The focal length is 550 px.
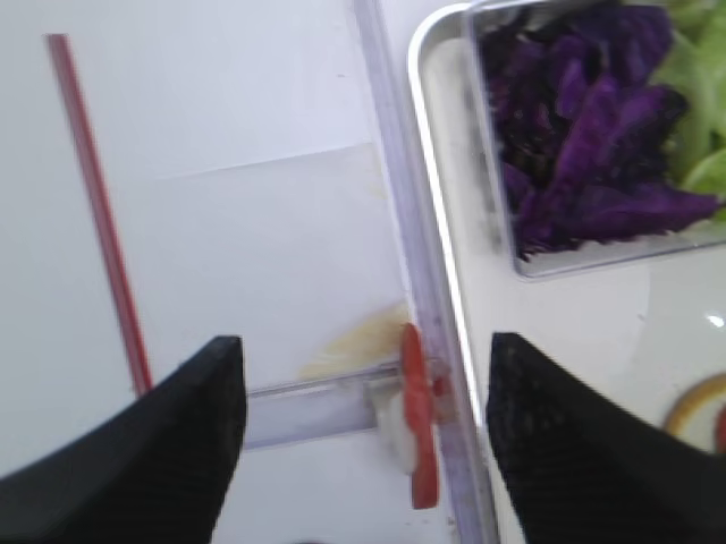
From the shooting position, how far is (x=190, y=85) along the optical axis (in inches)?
12.01

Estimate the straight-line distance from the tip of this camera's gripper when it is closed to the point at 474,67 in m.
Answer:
0.198

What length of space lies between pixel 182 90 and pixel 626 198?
0.794 feet

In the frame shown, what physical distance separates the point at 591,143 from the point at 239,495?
0.278 meters

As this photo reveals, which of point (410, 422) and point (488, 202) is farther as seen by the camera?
point (488, 202)

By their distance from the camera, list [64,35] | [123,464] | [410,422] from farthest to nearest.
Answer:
[64,35] → [410,422] → [123,464]

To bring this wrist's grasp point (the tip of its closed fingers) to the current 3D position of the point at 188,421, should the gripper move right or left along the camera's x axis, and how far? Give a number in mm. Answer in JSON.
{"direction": "left", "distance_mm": 28}

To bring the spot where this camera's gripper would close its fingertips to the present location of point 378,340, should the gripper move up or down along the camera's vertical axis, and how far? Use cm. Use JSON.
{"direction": "down", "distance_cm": 2.7}

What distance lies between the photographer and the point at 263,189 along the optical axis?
31.2 centimetres

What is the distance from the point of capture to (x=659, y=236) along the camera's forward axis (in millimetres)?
319

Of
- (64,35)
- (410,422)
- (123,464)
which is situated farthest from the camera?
(64,35)

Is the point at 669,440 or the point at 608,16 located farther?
the point at 608,16

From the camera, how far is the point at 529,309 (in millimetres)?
323

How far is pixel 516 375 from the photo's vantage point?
3.96 inches

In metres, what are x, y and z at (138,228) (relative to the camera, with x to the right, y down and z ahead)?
(-0.126, -0.010, 0.312)

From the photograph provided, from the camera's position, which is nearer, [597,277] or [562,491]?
[562,491]

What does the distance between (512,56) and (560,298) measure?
139 mm

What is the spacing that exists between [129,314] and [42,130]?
4.36 inches

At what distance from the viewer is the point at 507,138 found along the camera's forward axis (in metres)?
0.285

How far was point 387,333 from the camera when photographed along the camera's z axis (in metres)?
0.323

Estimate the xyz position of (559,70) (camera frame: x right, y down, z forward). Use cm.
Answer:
(9.8, -8.8, 28.1)

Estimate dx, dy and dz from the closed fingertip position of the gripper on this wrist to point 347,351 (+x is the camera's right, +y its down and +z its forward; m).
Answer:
(-0.011, 0.034, 0.202)

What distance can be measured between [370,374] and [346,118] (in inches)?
5.82

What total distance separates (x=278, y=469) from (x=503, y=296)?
0.167m

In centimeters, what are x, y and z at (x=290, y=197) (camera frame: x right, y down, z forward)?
(-4.1, -2.7, 31.3)

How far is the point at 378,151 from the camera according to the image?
12.29 inches

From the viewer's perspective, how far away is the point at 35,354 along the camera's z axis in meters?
0.318
